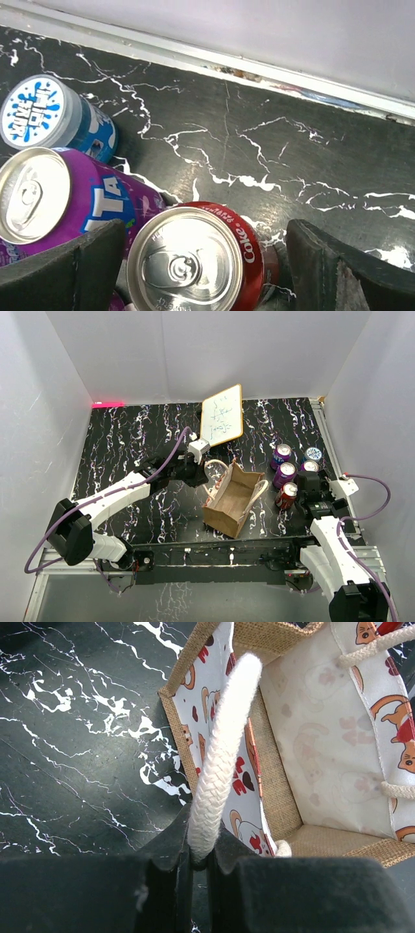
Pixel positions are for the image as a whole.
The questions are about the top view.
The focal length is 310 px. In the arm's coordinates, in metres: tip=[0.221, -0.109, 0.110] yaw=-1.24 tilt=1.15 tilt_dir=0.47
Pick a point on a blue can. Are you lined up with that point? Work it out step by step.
Blue can: at (46, 117)
Going straight down, the gripper lands at: (206, 225)
Error right in the picture ≈ -0.138 m
Error up in the picture ≈ 0.092 m
Picture right, in the arm's axes = (cos(yaw), sin(yaw)) = (cos(-1.24), sin(-1.24)) = (0.325, -0.946)
Picture up, in the arm's axes = (-sin(yaw), cos(yaw)) = (0.946, 0.325)
Move = error right * picture right + error up * picture up = -0.138 * (0.325, -0.946) + 0.092 * (0.946, 0.325) = (0.042, 0.160) m
Goal = tip + move = (0.221, -0.109) + (0.042, 0.160) = (0.263, 0.051) m
Length of the move = sqrt(0.042^2 + 0.160^2) = 0.165 m
Lined up (within 0.02 m)? 0.165 >= 0.02, so no
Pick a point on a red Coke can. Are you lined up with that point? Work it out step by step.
Red Coke can: at (195, 270)
Going straight down, the gripper lands at: (206, 225)
Error right in the picture ≈ 0.001 m
Error up in the picture ≈ -0.022 m
Picture right, in the arm's axes = (cos(yaw), sin(yaw)) = (cos(-1.24), sin(-1.24)) = (0.325, -0.946)
Picture up, in the arm's axes = (-sin(yaw), cos(yaw)) = (0.946, 0.325)
Move = error right * picture right + error up * picture up = 0.001 * (0.325, -0.946) + (-0.022) * (0.946, 0.325) = (-0.020, -0.008) m
Goal = tip + move = (0.221, -0.109) + (-0.020, -0.008) = (0.201, -0.117) m
Length of the move = sqrt((-0.020)^2 + (-0.008)^2) = 0.022 m
Lined up (within 0.02 m)? 0.022 >= 0.02, so no
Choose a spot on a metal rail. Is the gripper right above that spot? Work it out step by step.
Metal rail: at (285, 74)
Going straight down, the gripper lands at: (206, 225)
Error right in the picture ≈ 0.037 m
Error up in the picture ≈ 0.150 m
Picture right, in the arm's axes = (cos(yaw), sin(yaw)) = (cos(-1.24), sin(-1.24)) = (0.325, -0.946)
Picture up, in the arm's axes = (-sin(yaw), cos(yaw)) = (0.946, 0.325)
Move = error right * picture right + error up * picture up = 0.037 * (0.325, -0.946) + 0.150 * (0.946, 0.325) = (0.154, 0.014) m
Goal = tip + move = (0.221, -0.109) + (0.154, 0.014) = (0.375, -0.095) m
Length of the move = sqrt(0.154^2 + 0.014^2) = 0.155 m
Lined up (within 0.02 m)? 0.155 >= 0.02, so no
